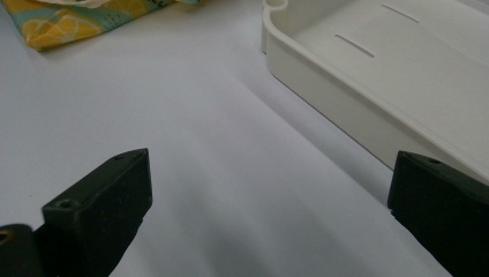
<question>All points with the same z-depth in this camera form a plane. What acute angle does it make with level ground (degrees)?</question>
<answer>30</answer>
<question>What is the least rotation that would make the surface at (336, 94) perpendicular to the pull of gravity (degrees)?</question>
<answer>86</answer>
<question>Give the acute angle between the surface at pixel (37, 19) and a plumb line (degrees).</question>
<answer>73</answer>
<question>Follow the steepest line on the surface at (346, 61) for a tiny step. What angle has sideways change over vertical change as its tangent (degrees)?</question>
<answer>89</answer>
